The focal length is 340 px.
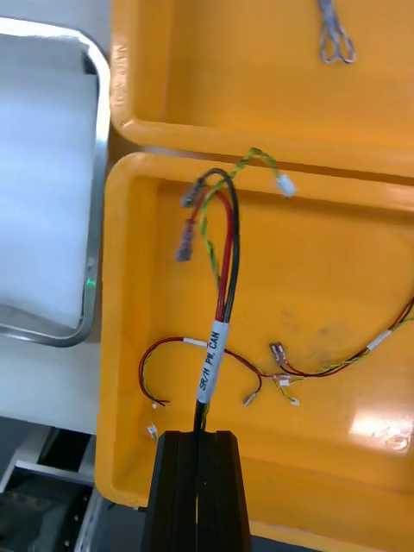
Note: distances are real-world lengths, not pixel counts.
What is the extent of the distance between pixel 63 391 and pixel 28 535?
34.9cm

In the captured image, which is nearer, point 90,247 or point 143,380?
point 90,247

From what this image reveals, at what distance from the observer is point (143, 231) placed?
0.275 m

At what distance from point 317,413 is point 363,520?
0.099 metres

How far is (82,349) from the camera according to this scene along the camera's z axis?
0.346m

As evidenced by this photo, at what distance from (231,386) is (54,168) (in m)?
0.256

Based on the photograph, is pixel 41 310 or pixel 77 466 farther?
pixel 77 466

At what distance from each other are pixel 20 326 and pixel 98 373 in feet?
0.297

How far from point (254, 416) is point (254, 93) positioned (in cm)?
28.9

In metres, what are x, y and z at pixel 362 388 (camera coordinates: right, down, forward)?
(0.151, 0.104, 0.312)

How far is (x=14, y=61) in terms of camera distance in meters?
0.272

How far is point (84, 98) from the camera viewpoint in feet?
0.890

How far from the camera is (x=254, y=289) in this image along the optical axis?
0.301 metres

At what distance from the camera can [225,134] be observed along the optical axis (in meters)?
0.211

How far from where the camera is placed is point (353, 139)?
25.7cm

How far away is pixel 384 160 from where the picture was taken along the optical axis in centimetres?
20.2

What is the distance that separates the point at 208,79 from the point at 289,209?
11.9cm

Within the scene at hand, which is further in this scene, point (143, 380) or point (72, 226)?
point (143, 380)

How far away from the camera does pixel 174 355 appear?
329mm

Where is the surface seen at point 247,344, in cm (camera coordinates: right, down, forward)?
(4.5, 6.4, 31.5)

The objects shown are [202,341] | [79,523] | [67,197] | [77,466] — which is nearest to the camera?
[67,197]

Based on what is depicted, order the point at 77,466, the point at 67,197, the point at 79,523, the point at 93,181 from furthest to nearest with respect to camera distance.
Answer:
the point at 77,466, the point at 79,523, the point at 67,197, the point at 93,181

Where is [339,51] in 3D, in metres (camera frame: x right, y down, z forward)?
(0.101, -0.162, 0.242)
